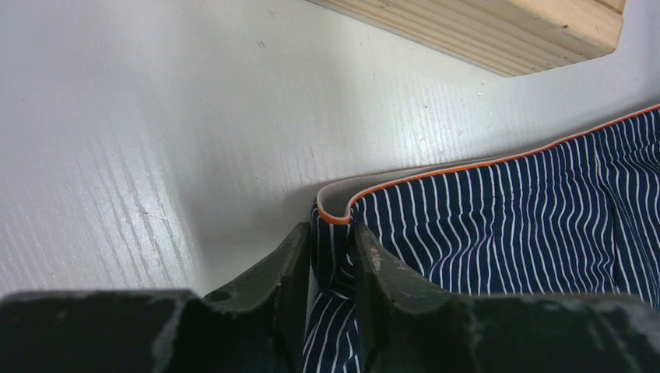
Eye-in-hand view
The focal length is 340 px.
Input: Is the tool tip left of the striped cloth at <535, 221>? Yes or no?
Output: yes
